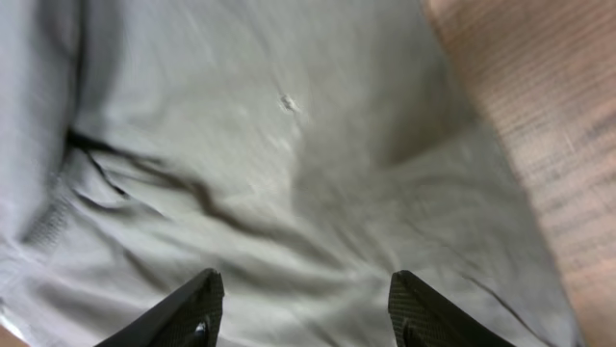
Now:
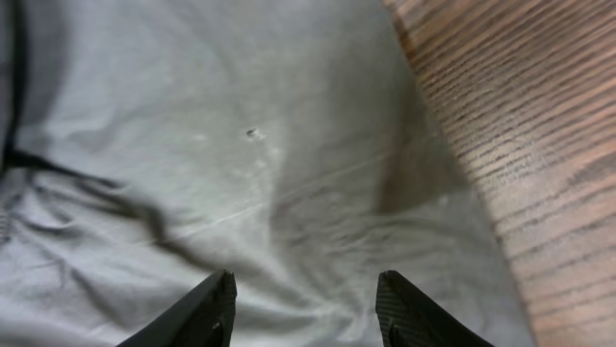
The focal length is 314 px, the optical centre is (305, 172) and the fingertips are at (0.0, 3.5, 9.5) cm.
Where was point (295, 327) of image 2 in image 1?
[332, 290]
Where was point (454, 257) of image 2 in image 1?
[481, 210]
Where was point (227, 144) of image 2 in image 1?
[264, 115]
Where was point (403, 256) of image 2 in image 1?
[433, 213]
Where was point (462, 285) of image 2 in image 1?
[490, 238]
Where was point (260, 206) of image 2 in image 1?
[297, 173]
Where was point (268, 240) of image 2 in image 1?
[305, 206]
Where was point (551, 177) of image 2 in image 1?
[570, 132]
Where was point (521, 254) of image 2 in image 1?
[546, 208]
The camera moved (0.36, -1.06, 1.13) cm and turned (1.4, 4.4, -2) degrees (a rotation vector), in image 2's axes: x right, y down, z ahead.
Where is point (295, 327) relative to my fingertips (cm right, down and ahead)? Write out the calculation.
In image 1: (332, 290)
Lens distortion: small
Corrected for the turn = (332, 290) rotated by (-1.4, -4.4, 2) degrees = (304, 299)
Disparity in y = 299 - 327 = -28 px
Pixels from centre = 299 - 172 = 127 px
Depth = (focal length * move down - pixels from centre * move ahead) / disparity = (314 * (-1.06) - 127 * 1.13) / (-28) = (-332.84 - 143.51) / (-28) = -476.35 / (-28) = 17.0 cm
Right of the camera = (x - centre x) * depth / focal length = (295 - 305) * 17.0 / 314 = -0.5 cm
Down from the camera = (y - centre y) * depth / focal length = (327 - 172) * 17.0 / 314 = 8.4 cm
From the fingertips = (right, down, depth) - fingertips = (-0.5, 8.4, 17.0) - (0.0, 3.5, 9.5) = (-0.5, 4.9, 7.5) cm
Between the fingers? no
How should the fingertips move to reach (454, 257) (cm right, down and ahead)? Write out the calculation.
In image 1: (481, 210)
Lens distortion: small
Corrected for the turn = (481, 210) rotated by (-1.4, -4.4, 2) degrees = (450, 222)
Disparity in y = 222 - 257 = -35 px
Pixels from centre = 222 - 172 = 50 px
Depth = (focal length * move down - pixels from centre * move ahead) / disparity = (314 * (-1.06) - 50 * 1.13) / (-35) = (-332.84 - 56.5) / (-35) = -389.34 / (-35) = 11.1 cm
Right of the camera = (x - centre x) * depth / focal length = (454 - 305) * 11.1 / 314 = 5.3 cm
Down from the camera = (y - centre y) * depth / focal length = (257 - 172) * 11.1 / 314 = 3.0 cm
From the fingertips = (right, down, depth) - fingertips = (5.3, 3.0, 11.1) - (0.0, 3.5, 9.5) = (5.3, -0.5, 1.6) cm
Between the fingers? no
